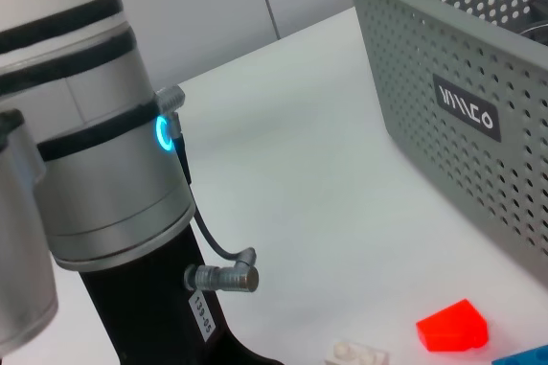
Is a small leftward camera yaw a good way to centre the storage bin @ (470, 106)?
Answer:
no
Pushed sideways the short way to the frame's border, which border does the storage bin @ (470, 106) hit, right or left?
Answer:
right
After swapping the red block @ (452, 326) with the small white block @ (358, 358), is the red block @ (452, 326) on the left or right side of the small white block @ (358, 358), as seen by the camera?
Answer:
left
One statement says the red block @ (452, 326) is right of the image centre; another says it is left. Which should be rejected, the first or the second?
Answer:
the second
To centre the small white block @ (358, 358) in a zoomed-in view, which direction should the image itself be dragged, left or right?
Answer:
left
